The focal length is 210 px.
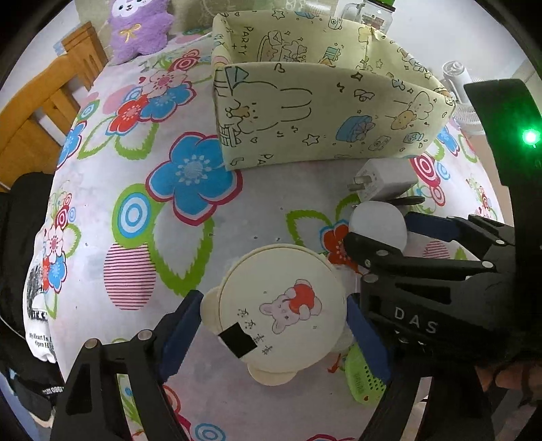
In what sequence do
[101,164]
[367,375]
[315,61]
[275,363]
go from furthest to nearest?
[315,61] > [101,164] > [367,375] > [275,363]

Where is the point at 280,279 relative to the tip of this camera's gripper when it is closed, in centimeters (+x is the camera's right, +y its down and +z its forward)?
(0.4, -1.2, -2.1)

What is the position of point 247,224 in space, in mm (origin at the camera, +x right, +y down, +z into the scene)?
(-19, -9, 155)

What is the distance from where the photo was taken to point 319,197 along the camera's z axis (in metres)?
0.17

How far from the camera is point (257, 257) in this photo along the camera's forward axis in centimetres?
11.2

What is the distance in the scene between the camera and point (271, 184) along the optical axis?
165 millimetres

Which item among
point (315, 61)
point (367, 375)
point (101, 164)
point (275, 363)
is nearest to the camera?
point (275, 363)

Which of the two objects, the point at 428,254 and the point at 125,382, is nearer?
the point at 125,382

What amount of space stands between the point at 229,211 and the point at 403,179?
5.54 inches

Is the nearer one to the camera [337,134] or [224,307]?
[224,307]

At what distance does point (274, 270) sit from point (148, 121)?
8.38 inches

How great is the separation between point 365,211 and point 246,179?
0.10 metres

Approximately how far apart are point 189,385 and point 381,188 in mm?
209

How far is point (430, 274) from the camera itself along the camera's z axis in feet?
0.26

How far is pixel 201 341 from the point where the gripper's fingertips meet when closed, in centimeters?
6.6

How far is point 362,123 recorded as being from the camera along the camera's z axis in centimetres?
12.3

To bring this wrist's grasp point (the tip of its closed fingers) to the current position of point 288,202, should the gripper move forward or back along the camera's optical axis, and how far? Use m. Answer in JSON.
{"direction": "forward", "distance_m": 0.032}

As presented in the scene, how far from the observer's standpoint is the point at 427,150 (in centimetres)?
20.0

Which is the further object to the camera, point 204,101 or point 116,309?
point 204,101

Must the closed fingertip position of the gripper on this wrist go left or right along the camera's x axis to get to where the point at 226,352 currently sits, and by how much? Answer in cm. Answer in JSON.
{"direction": "left", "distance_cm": 3.3}

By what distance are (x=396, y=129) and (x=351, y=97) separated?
61 millimetres

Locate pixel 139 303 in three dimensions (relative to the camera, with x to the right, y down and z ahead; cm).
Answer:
(-10.4, 5.2, 13.2)

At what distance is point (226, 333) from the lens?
0.10 m

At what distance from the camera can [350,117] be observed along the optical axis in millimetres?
115

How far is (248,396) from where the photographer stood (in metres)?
0.12

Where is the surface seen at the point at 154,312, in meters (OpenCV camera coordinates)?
(-0.089, 0.057, 0.132)

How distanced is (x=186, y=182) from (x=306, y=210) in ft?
0.33
